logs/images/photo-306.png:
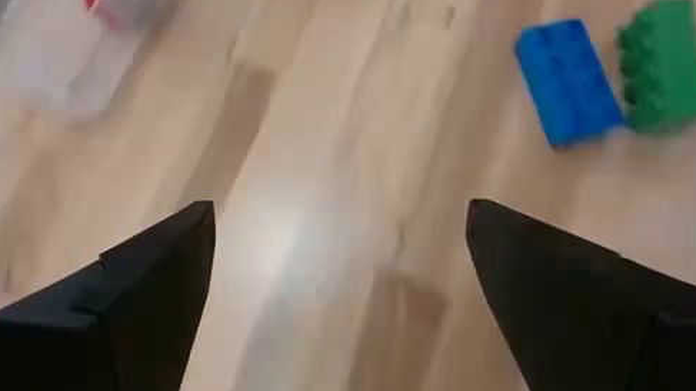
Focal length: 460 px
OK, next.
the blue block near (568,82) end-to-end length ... 6.8 centimeters
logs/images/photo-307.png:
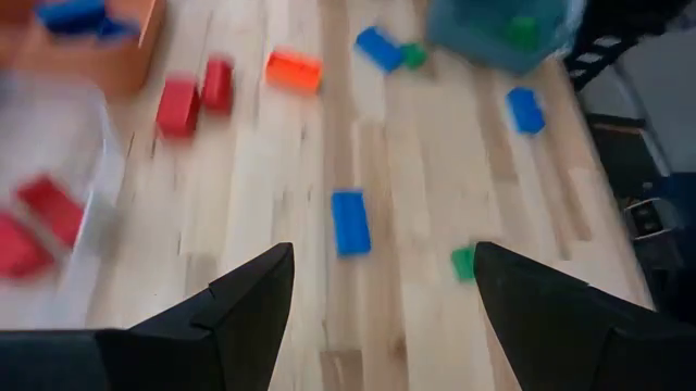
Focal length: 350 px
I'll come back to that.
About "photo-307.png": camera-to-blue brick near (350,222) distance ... 35.5 centimeters
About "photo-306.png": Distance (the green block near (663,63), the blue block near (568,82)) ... 4.4 centimeters
